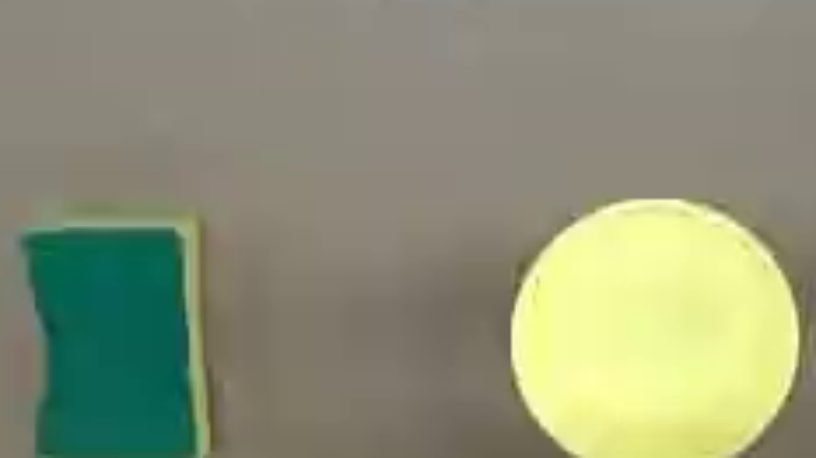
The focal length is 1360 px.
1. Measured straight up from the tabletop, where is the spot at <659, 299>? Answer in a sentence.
Its height is 1.1 inches.
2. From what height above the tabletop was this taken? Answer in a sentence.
It's 23.2 inches up.
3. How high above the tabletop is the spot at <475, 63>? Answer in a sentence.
Its height is 0.0 inches.
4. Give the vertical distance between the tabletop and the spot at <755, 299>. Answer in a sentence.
It's 1.5 inches up.
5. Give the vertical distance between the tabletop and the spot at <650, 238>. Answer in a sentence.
It's 1.3 inches up.
